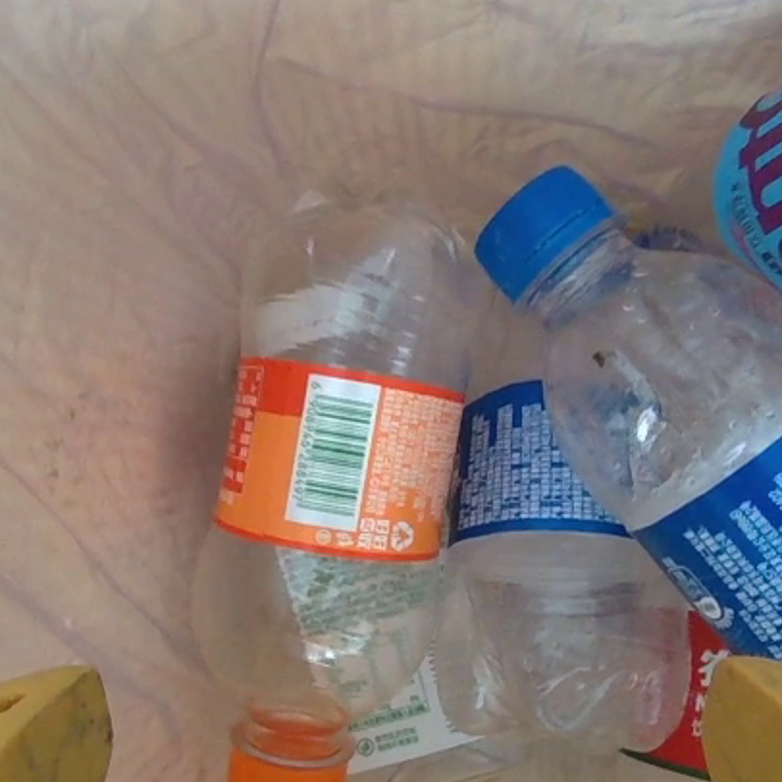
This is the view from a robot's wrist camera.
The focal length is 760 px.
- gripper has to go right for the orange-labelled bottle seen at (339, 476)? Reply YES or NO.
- NO
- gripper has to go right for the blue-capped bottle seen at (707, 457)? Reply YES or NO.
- YES
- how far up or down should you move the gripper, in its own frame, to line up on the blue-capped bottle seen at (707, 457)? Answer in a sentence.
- Measured in the wrist cam image, the blue-capped bottle seen at (707, 457)'s vertical distance from the end effector's aim line is 4 mm up.
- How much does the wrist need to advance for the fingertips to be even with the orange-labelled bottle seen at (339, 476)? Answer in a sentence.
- In the pointing direction, the distance still to close between the jaws and the orange-labelled bottle seen at (339, 476) is 76 mm.
